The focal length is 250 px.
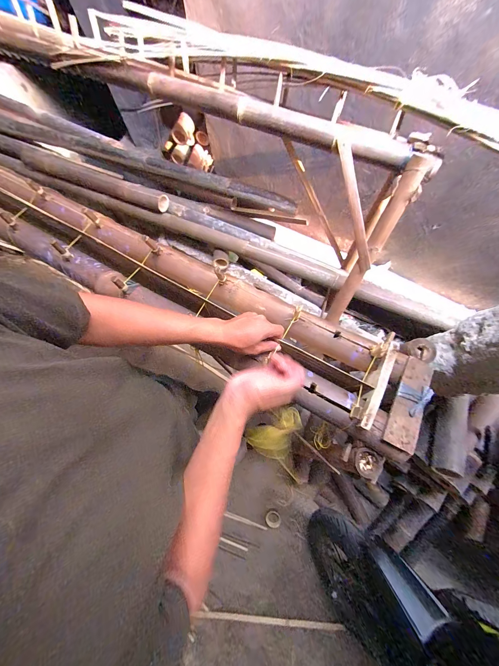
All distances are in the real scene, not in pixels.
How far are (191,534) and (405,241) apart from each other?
54.21 inches

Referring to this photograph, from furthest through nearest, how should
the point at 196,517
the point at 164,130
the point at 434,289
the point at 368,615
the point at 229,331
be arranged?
the point at 164,130, the point at 434,289, the point at 368,615, the point at 229,331, the point at 196,517

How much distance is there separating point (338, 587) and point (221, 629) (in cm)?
70.1

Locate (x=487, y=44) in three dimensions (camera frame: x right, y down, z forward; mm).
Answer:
(568, -689, 595)

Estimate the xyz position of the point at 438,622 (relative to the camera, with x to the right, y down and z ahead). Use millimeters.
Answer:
(518, 791, 682)

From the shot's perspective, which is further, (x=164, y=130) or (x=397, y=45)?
(x=164, y=130)

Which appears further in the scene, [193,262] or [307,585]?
[307,585]

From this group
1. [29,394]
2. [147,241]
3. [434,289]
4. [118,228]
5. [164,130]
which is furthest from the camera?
[164,130]

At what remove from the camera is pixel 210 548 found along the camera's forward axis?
1.023 feet

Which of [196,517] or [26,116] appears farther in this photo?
[26,116]

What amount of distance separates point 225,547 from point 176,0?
276.7cm

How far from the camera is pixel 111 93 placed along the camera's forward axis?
177.9 centimetres

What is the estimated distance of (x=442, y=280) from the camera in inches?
49.33

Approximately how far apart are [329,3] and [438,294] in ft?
4.080

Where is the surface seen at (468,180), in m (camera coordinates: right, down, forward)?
(0.757, -0.526, 0.860)

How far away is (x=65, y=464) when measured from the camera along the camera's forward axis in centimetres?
20.5

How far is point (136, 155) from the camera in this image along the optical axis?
51.60 inches

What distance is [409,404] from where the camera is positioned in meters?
0.480

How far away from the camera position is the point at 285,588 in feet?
3.602

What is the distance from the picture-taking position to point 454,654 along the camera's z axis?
63.5cm

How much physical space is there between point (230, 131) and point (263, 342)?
125.6cm

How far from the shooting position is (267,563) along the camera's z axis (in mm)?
1152

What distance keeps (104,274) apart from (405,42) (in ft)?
3.272
